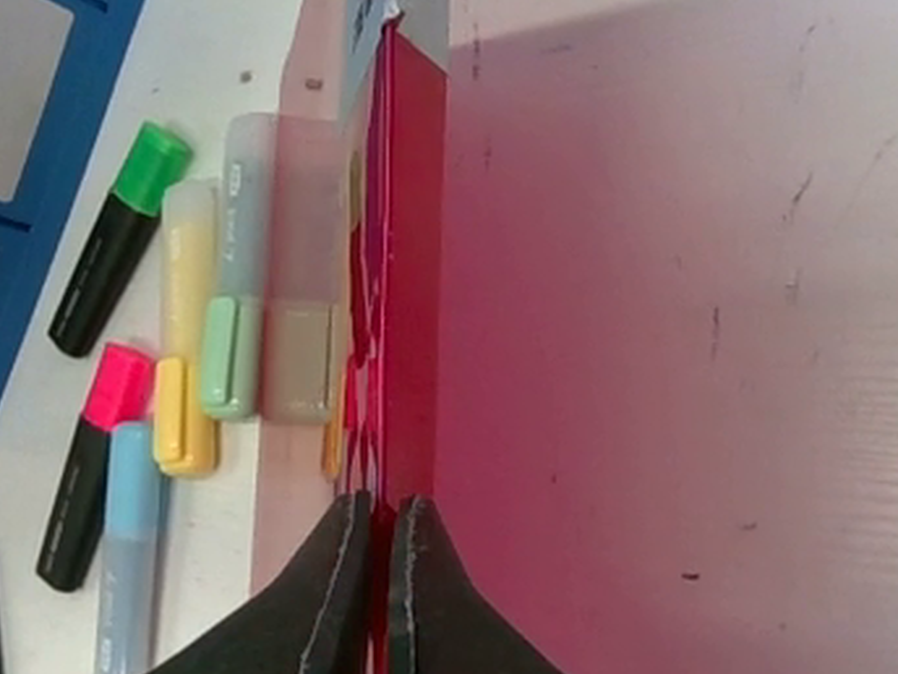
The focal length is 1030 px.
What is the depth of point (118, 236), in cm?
42.8
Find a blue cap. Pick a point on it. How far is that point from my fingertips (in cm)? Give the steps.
Where the fingertips would meet: at (388, 518), depth ≈ 14.9 cm
Blue cap: at (131, 474), depth ≈ 39.9 cm
Forward = object depth − fingertip depth = 39.9 − 14.9 = 25.0 cm
Right of the fingertips ≈ -11.1 cm
Down from the fingertips ≈ 1.1 cm
Straight-line distance = √(forward² + right² + down²) = √(25.0² + (-11.1)² + 1.1²) = 27.4 cm
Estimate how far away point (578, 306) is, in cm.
31.6
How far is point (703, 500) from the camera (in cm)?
28.6
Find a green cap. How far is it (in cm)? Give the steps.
Position in the image: (160, 155)
Edge pixels: (134, 207), (170, 135)
Span in pixels = √((170 − 134)² + (207 − 135)²) = 80 px
True span ≈ 3.3 cm
Depth = focal length × true span / span in pixels = 1030 × 3.3 / 80 = 42.5 cm
